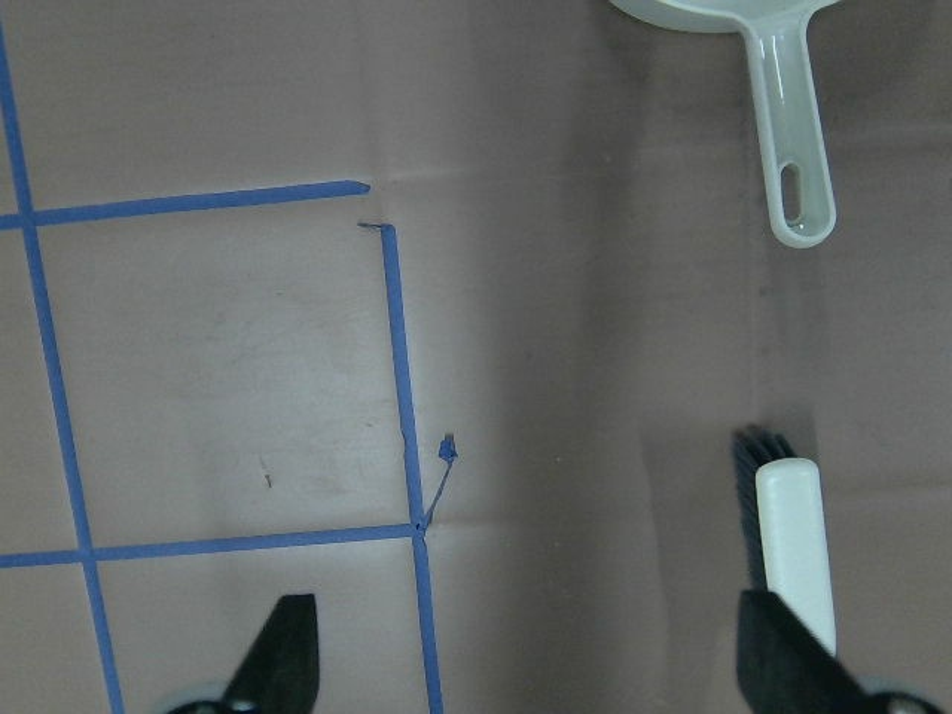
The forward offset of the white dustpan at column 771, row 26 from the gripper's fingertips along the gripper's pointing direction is 9.6 inches.
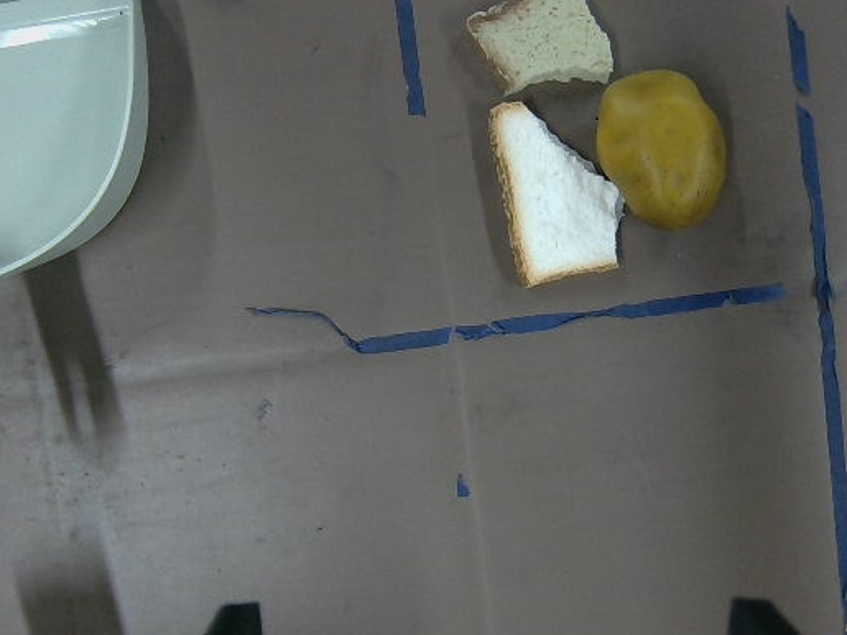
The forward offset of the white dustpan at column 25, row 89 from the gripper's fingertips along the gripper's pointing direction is 12.2 inches.
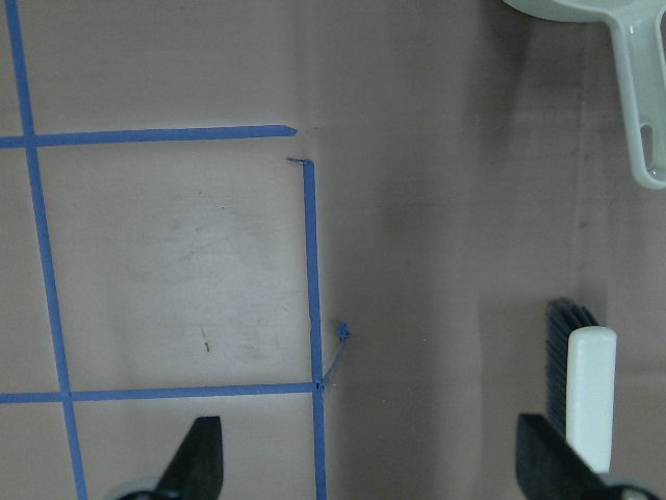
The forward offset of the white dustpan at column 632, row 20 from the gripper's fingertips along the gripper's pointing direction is 8.4 inches.
